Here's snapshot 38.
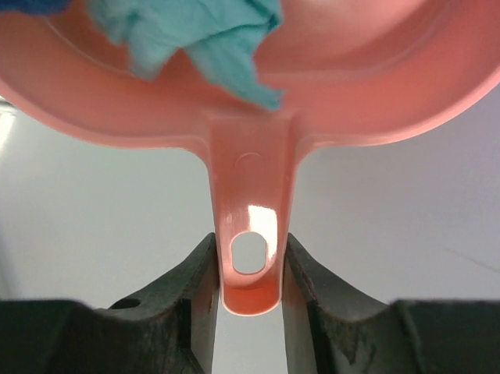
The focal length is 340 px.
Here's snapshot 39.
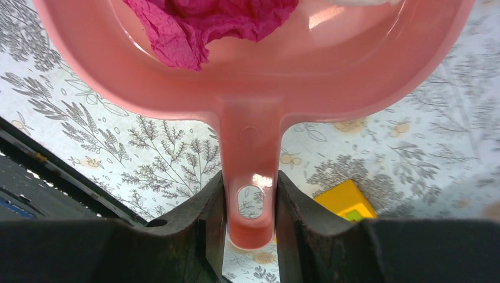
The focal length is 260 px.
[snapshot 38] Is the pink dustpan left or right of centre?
right
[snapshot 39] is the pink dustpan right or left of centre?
right
